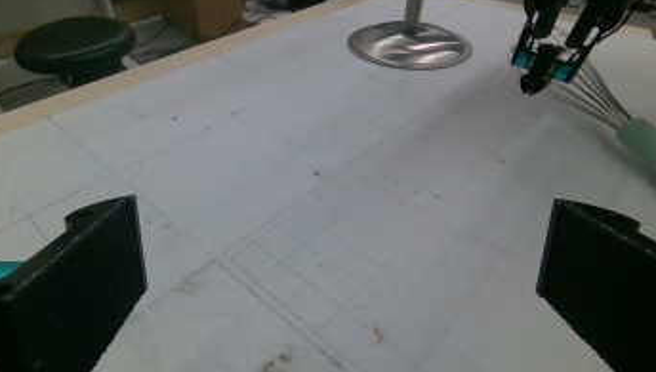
[request] What depth does the camera see the surface at (x=294, y=346) at?
[reply] 204mm.
[request] Give me the range from the camera to the surface at (x=203, y=113).
[reply] 386mm.
[request] Depth of the surface at (x=323, y=353) from the viewer?
[reply] 202mm.
[request] For this image, determine the depth of the surface at (x=470, y=237).
[reply] 270mm.
[request] What distance separates the surface at (x=279, y=330) from the camera?
[reply] 211mm.
